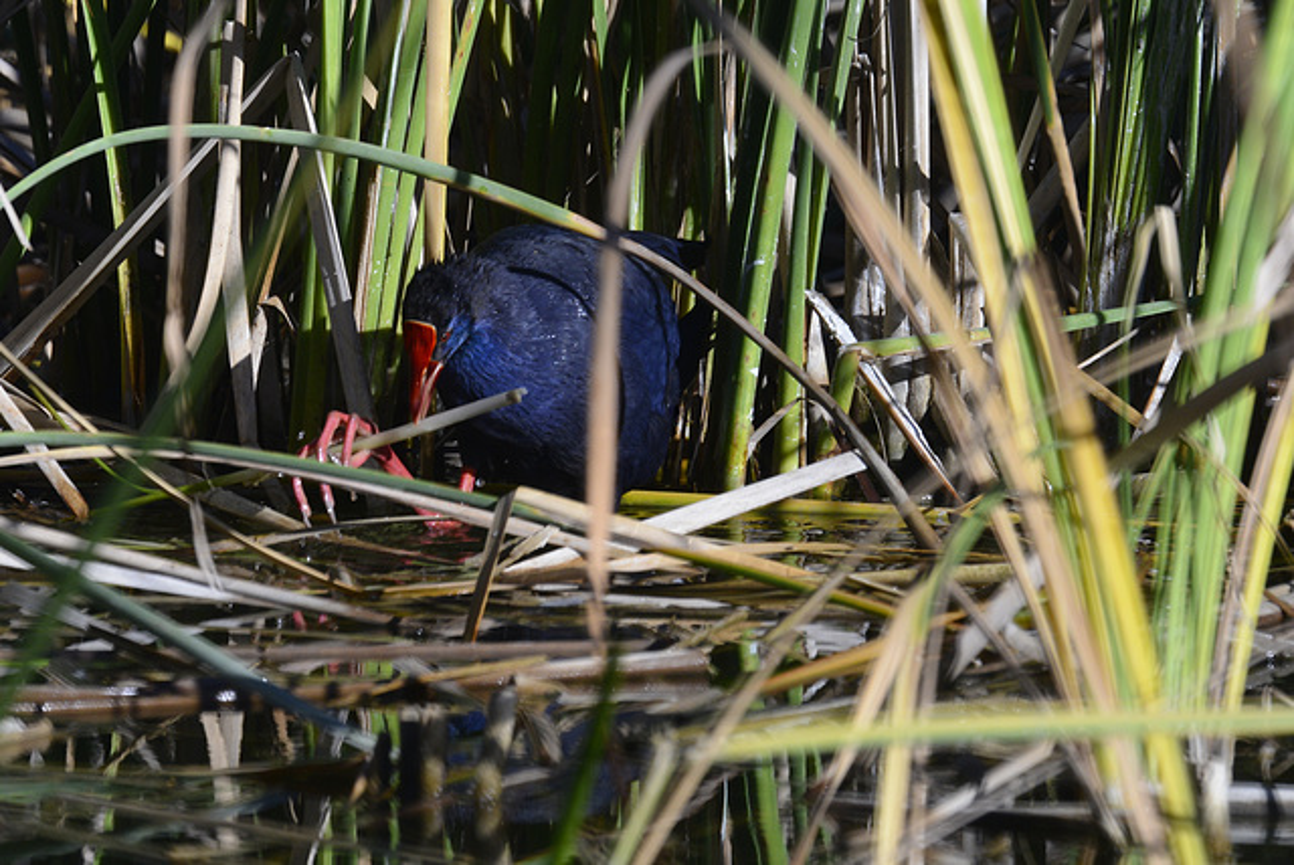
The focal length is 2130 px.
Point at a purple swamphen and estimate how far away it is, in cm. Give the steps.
Position in the image: (546, 354)
Endpoints: (405, 326), (684, 382)
Size in pixels = sqrt((684 - 405)^2 + (382 - 326)^2) = 285 px
Actual size ≈ 21.0 cm
Distance = focal length * actual size / size in pixels = 2130 * 21.0 / 285 = 156.9 cm
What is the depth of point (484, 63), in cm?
163.9
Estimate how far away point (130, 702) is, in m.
1.08
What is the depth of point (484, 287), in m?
1.55
